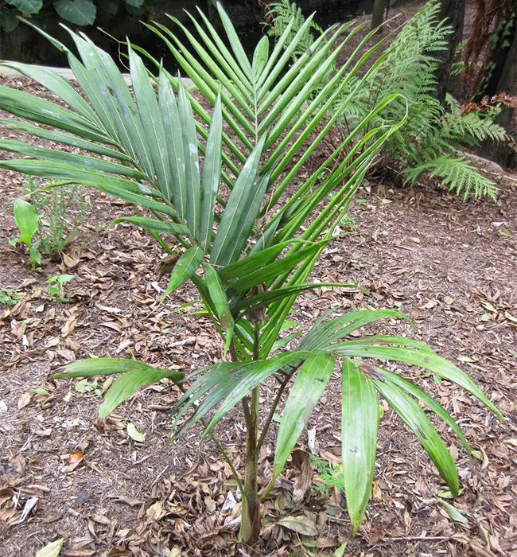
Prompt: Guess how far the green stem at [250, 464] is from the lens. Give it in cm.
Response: 128.3

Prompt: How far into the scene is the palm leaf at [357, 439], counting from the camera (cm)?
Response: 93.7

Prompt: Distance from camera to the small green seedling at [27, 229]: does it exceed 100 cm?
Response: Yes

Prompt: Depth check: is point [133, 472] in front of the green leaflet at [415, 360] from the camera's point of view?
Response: No

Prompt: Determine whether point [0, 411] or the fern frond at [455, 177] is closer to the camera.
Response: point [0, 411]

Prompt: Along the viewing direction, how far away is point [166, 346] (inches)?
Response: 70.1

